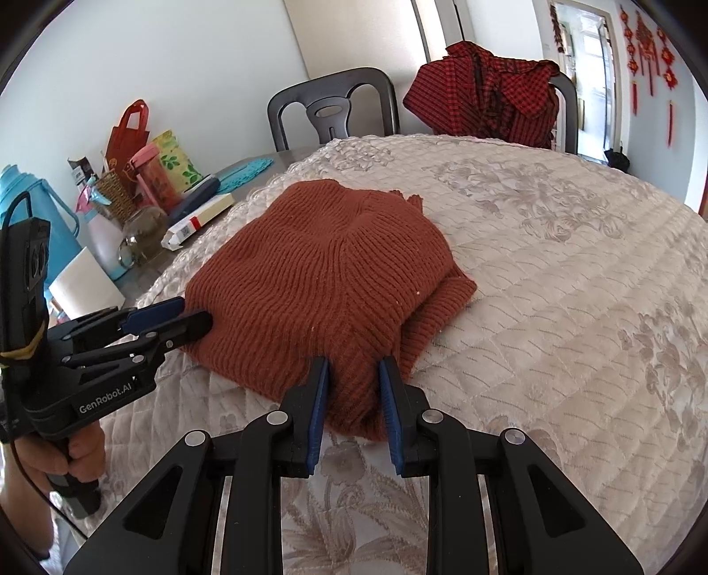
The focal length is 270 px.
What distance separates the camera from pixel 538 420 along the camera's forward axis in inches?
3.82

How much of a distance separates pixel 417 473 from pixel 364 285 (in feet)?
0.291

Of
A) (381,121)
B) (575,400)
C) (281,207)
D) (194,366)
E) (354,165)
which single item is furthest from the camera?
(381,121)

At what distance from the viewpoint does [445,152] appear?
0.338 meters

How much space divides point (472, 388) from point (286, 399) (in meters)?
0.088

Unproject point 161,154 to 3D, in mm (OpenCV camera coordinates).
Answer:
(-479, -362, 494)

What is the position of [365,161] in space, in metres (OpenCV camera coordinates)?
(0.021, -0.201, 0.369)

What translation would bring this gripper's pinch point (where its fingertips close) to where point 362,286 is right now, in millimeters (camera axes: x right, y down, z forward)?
(4, -42, 2)

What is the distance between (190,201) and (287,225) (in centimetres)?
35.7

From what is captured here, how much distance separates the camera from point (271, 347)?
0.434 ft

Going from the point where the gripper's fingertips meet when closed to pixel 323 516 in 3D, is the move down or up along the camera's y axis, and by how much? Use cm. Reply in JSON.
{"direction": "down", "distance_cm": 6.0}

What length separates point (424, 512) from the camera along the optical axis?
0.085 meters

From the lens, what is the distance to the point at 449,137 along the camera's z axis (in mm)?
390

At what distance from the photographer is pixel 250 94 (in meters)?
0.649

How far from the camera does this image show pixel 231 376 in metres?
0.143

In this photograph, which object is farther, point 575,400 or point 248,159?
point 248,159

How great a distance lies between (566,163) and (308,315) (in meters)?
0.405

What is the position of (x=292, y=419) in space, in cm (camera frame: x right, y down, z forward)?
(-1.8, 3.7, 7.5)

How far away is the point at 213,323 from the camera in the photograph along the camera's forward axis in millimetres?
151

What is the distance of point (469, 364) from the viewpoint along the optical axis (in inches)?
5.07

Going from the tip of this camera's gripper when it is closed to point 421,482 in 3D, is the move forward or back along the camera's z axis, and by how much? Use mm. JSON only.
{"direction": "back", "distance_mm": 34}

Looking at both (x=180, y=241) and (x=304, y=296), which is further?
(x=180, y=241)

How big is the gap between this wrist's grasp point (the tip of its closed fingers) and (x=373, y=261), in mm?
58

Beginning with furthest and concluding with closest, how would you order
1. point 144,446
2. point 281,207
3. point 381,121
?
point 381,121, point 281,207, point 144,446

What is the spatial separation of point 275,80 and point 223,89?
210mm

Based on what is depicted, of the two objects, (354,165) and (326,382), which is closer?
(326,382)

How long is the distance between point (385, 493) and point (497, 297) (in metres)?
0.128
